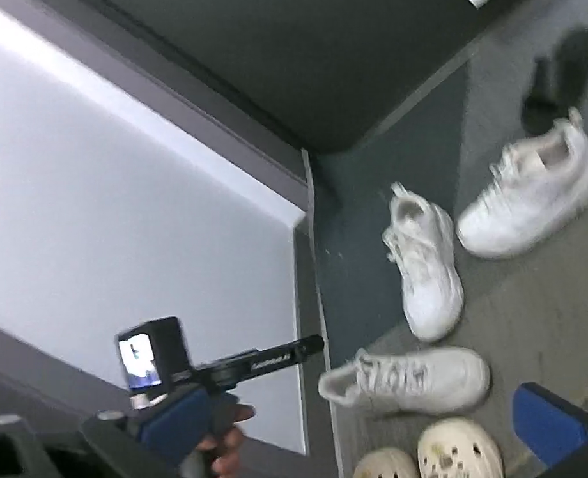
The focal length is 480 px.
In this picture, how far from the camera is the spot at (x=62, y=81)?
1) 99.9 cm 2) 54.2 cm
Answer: 1) 99.9 cm
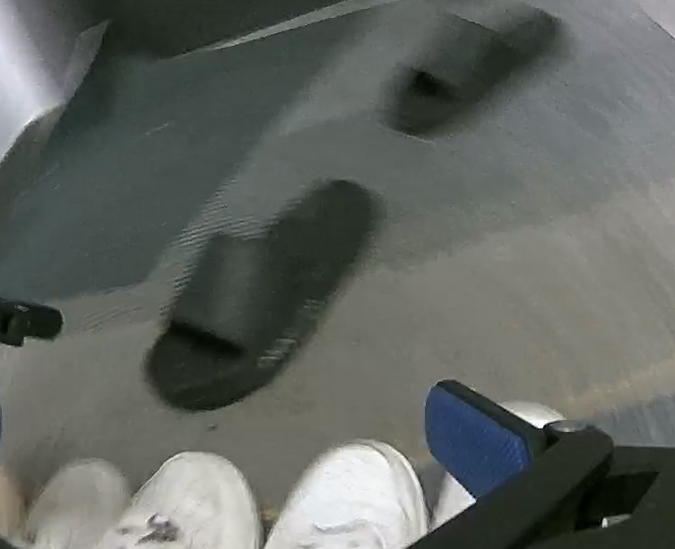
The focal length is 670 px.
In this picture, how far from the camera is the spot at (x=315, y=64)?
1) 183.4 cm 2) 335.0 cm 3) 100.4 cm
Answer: 3) 100.4 cm
